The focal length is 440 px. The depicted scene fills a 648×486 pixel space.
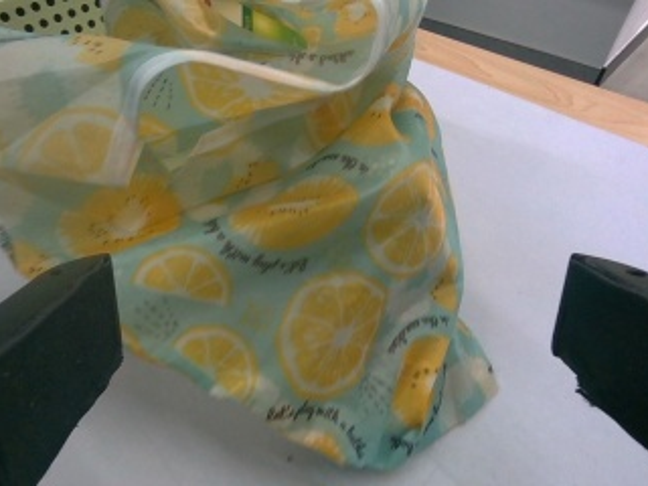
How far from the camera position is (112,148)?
14.8 centimetres

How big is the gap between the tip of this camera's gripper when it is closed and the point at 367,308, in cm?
6.8

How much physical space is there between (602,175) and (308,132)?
27.0 centimetres

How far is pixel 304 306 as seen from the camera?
0.166 meters

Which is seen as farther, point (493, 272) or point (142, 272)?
point (493, 272)

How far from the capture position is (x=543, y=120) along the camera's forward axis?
37.4 centimetres

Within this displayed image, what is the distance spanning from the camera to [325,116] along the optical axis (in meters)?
0.160

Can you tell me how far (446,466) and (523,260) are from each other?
0.140m

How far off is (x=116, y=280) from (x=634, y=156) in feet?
1.212

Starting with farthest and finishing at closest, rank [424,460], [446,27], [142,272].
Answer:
[446,27] → [424,460] → [142,272]

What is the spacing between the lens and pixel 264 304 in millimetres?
163

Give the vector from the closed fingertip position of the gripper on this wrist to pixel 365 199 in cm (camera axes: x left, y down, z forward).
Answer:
(-1.4, -2.2, 5.0)

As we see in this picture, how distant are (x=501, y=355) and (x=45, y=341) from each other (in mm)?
229

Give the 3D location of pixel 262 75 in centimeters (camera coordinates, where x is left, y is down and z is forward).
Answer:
(2.1, -5.5, 14.4)

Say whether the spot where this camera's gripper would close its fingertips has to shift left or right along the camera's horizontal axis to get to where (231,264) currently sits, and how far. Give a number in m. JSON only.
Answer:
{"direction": "left", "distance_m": 0.034}

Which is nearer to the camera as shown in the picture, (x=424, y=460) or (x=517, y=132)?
(x=424, y=460)

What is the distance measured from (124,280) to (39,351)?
94 millimetres

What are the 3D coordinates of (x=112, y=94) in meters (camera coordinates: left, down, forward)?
(0.072, -0.051, 0.144)

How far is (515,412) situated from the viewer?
221mm

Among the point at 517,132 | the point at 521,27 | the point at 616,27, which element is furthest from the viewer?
the point at 521,27

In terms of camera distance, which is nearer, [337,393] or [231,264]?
[231,264]

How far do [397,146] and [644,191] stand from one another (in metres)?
0.248

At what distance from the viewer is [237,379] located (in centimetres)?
15.9

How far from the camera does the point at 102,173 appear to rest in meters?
0.151

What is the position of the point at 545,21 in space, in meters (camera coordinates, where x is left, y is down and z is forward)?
(-0.727, -0.731, 1.489)

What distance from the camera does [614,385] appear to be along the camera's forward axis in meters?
0.081

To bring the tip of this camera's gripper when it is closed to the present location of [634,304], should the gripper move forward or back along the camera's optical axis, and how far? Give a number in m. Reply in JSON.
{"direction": "back", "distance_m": 0.037}
